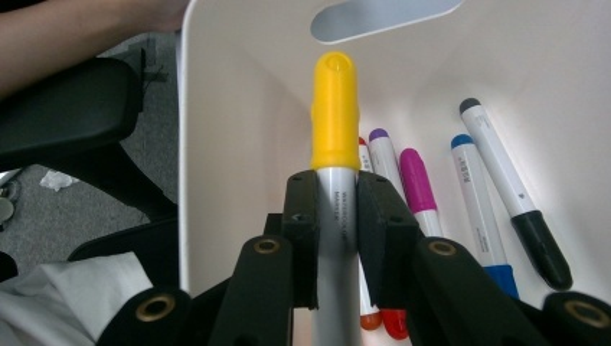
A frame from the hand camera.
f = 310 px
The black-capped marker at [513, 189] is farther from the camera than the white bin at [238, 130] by 52 mm.
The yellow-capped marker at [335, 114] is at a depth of 116 mm.
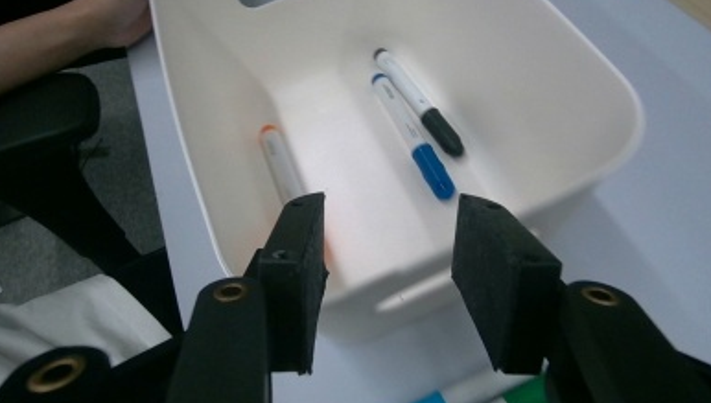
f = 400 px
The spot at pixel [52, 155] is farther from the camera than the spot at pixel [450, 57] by 93 mm.
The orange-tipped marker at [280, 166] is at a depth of 322 mm.
